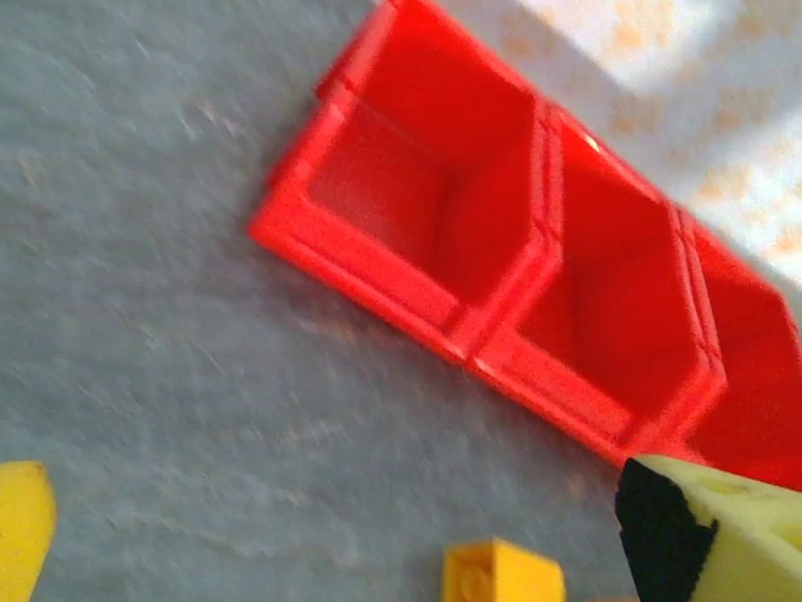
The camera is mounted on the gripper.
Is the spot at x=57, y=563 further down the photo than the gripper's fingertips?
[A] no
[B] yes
B

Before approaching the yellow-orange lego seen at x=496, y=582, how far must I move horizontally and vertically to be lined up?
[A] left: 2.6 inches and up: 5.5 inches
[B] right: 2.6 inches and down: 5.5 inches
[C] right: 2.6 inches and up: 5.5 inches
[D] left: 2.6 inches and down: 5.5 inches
B

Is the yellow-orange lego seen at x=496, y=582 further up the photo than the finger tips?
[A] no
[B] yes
A

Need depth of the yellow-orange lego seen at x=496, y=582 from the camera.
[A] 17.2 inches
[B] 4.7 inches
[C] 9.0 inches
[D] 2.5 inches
C

